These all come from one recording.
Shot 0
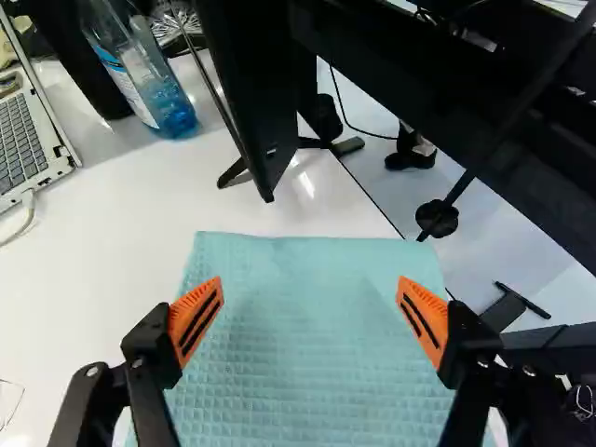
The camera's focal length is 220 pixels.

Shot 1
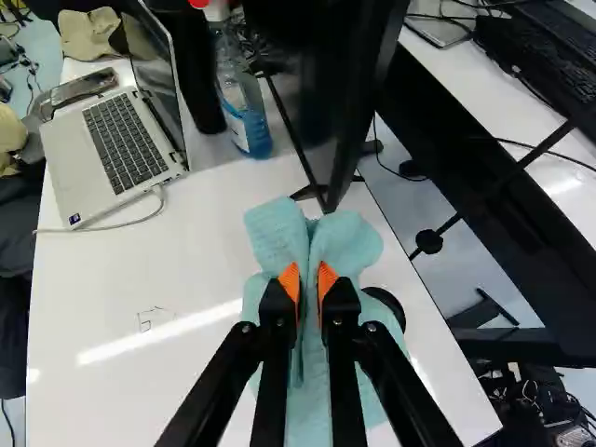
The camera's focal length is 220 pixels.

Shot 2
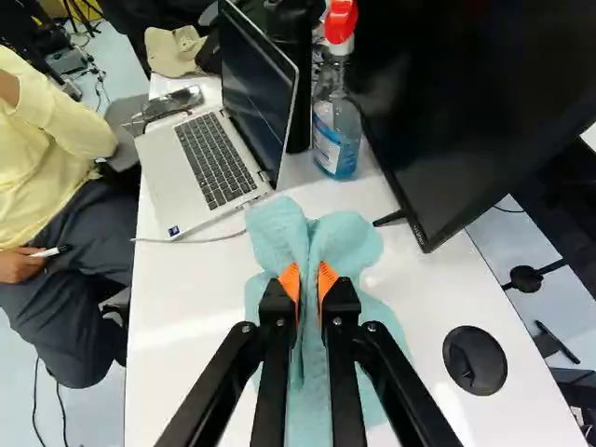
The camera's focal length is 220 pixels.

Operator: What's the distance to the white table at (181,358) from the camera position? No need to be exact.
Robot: 0.33 metres
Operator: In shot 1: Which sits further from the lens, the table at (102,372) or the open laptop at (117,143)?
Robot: the open laptop
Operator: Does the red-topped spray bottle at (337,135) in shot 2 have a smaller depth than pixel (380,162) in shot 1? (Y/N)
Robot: Y
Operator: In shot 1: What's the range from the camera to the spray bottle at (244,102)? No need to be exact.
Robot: 0.36 metres
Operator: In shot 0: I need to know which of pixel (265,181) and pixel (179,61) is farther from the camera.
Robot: pixel (179,61)
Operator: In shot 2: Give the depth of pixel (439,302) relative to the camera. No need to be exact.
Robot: 0.35 metres
